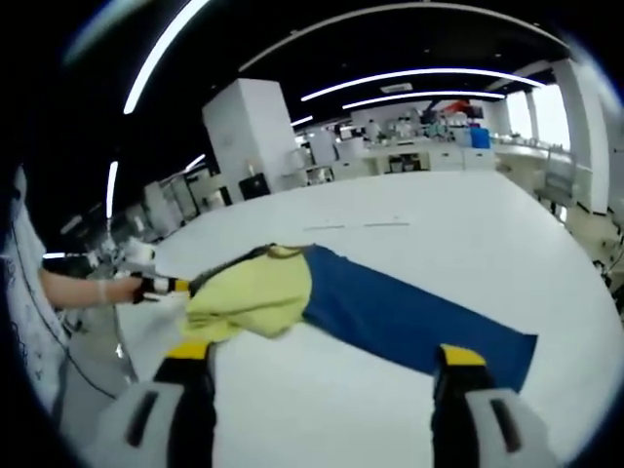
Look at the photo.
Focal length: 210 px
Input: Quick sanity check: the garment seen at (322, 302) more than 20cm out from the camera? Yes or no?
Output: yes
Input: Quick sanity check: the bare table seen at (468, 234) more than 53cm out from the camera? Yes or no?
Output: no
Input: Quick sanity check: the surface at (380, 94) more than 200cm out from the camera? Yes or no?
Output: yes
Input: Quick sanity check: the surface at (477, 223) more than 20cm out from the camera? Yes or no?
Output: yes
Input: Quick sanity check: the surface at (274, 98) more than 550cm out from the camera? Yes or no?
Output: no
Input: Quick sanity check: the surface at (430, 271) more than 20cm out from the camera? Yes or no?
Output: yes
